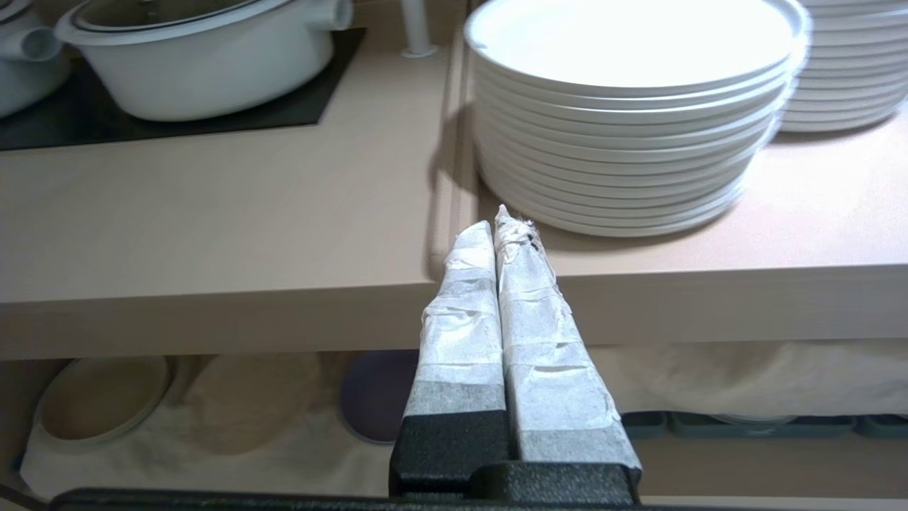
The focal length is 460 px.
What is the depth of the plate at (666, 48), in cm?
29.4
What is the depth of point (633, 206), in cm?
32.3
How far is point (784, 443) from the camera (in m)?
0.672
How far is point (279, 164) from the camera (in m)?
0.487
